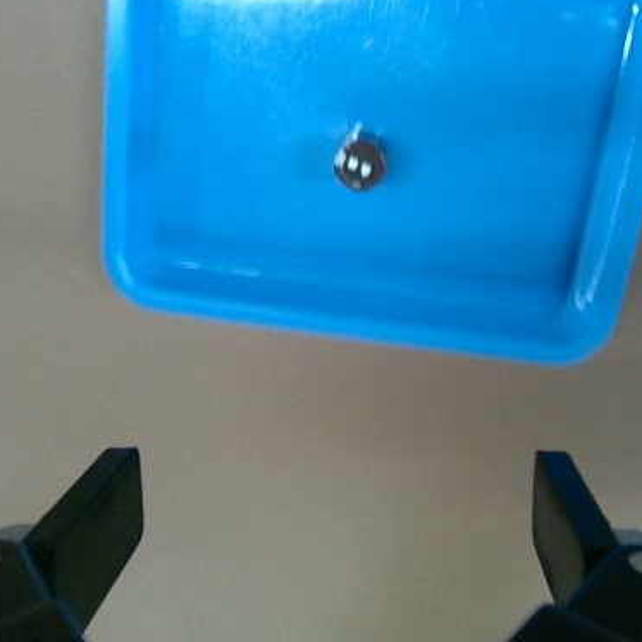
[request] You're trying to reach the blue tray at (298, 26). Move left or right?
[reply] left
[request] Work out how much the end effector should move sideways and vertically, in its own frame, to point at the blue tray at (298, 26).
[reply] Left 3.9 cm, then up 16.8 cm.
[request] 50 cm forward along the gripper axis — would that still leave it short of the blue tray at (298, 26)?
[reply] Nope.
